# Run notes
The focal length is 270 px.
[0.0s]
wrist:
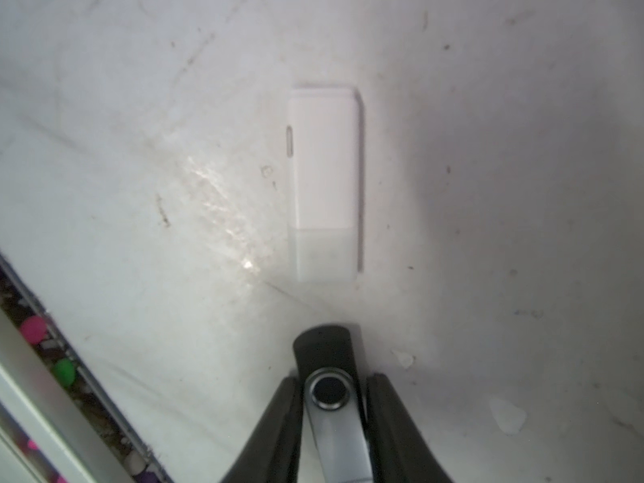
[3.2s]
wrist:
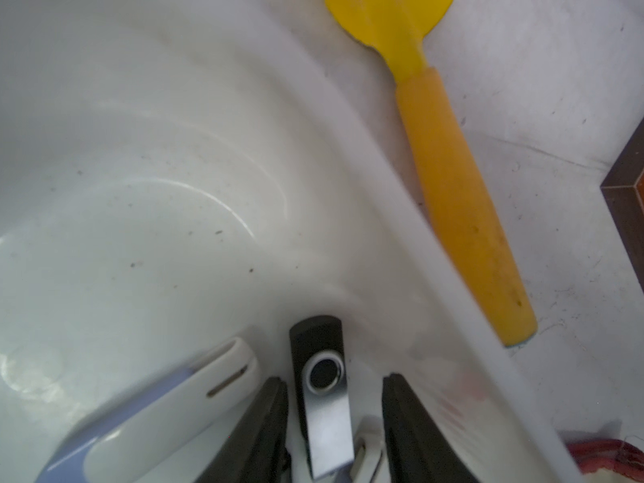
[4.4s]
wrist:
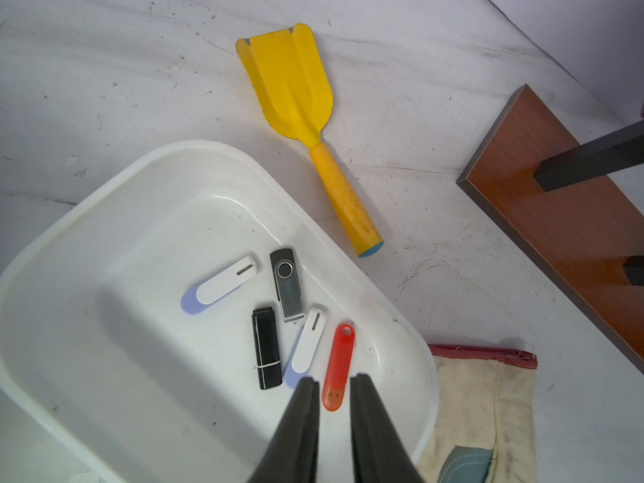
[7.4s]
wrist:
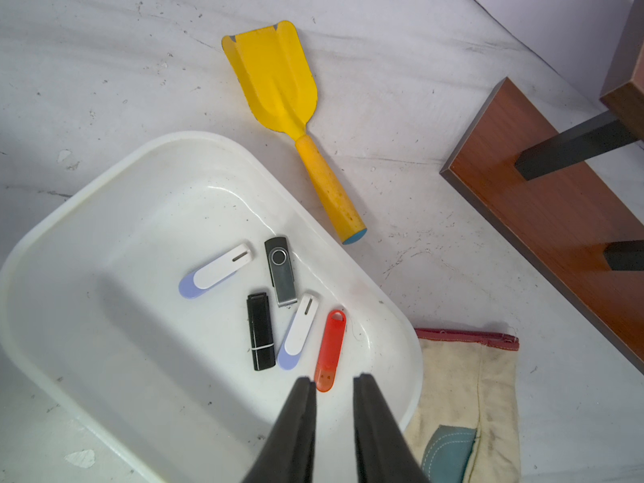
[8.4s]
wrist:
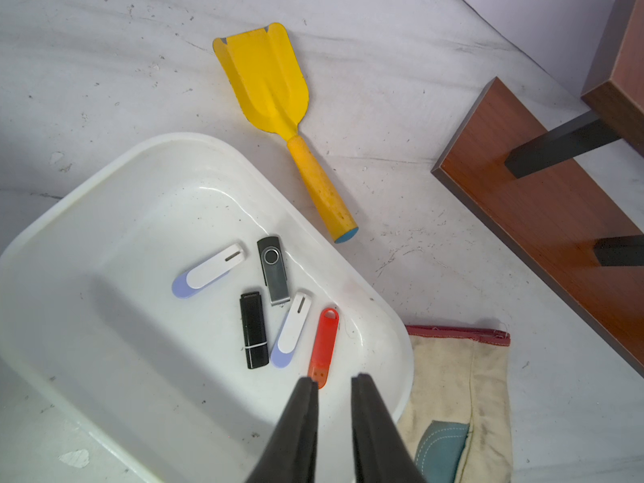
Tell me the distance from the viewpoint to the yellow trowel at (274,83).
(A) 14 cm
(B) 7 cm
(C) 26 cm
(C) 26 cm

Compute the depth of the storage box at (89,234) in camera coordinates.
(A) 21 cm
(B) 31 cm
(A) 21 cm

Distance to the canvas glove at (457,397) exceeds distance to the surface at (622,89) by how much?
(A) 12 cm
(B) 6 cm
(A) 12 cm

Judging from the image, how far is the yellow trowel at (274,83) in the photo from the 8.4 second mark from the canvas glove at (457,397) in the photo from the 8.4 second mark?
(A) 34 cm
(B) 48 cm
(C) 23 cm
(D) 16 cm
(A) 34 cm

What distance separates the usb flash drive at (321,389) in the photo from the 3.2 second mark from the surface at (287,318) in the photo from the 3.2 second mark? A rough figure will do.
3 cm

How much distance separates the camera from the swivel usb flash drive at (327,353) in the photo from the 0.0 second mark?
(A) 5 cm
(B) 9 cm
(B) 9 cm

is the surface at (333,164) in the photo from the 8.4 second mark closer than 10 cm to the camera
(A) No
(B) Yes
(A) No

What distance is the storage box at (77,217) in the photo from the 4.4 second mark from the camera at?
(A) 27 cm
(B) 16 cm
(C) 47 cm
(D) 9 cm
(B) 16 cm

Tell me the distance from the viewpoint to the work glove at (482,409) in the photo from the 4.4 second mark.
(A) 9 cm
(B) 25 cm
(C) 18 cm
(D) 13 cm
(B) 25 cm

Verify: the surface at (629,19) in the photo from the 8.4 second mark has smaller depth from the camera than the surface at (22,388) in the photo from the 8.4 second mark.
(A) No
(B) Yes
(B) Yes

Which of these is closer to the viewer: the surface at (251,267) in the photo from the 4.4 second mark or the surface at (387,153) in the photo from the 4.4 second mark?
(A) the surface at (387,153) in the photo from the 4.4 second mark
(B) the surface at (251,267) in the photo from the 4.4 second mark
(B) the surface at (251,267) in the photo from the 4.4 second mark

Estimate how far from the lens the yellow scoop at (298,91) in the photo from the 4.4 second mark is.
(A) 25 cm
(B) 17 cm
(A) 25 cm

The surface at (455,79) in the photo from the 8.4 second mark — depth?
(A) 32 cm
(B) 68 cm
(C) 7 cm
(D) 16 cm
(A) 32 cm

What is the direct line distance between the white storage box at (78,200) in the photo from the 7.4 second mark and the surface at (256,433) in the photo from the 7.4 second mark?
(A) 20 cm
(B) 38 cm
(A) 20 cm

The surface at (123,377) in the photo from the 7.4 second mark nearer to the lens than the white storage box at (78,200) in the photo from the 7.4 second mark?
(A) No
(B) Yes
(A) No

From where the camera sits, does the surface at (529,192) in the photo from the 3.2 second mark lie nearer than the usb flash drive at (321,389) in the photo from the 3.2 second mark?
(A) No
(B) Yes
(A) No

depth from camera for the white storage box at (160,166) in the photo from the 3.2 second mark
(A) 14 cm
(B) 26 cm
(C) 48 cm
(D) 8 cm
(D) 8 cm

